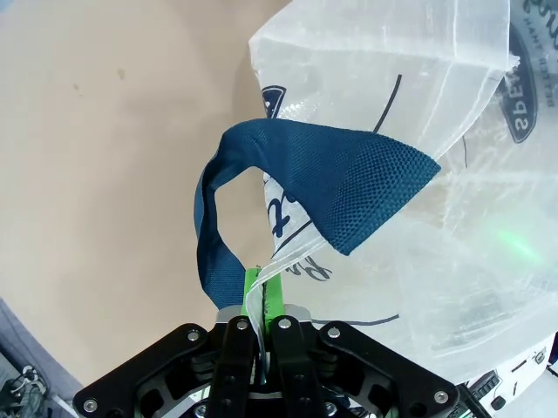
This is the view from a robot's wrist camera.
measured depth of the point at [85, 189]: 32.2 centimetres
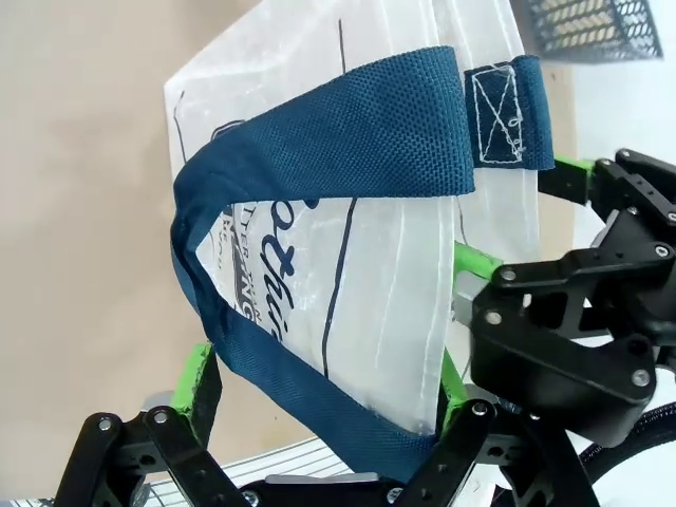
measured depth of the point at [639, 160]: 13.9 centimetres
